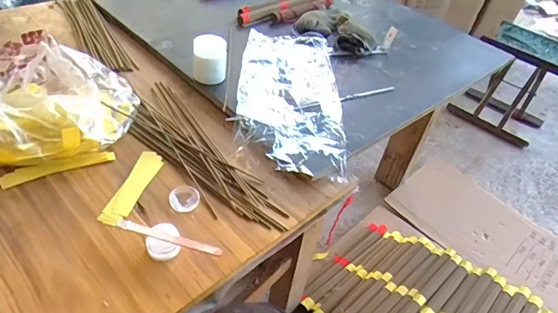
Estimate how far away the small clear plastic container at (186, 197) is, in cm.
53.1
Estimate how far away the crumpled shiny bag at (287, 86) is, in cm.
71.0
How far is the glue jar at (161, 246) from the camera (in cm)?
46.8
